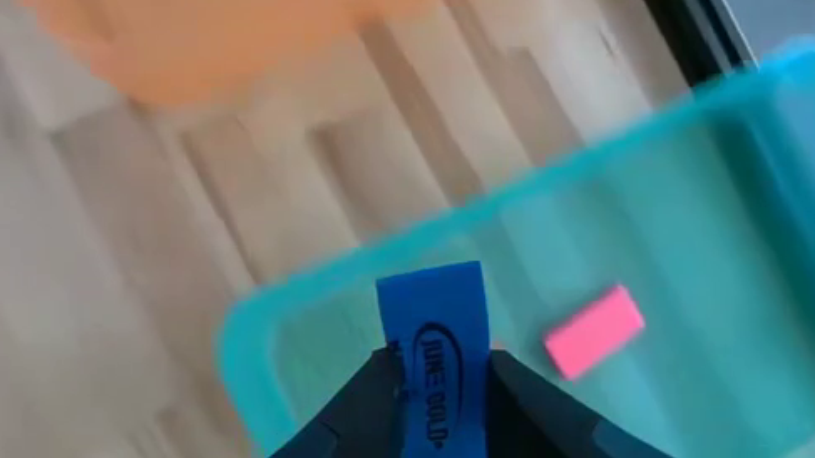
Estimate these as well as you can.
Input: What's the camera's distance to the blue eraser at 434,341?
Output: About 10 centimeters.
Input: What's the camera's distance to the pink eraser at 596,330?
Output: About 24 centimeters.
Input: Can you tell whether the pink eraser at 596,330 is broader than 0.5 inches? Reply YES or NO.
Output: YES.
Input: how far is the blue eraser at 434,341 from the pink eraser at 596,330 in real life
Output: About 17 centimeters.
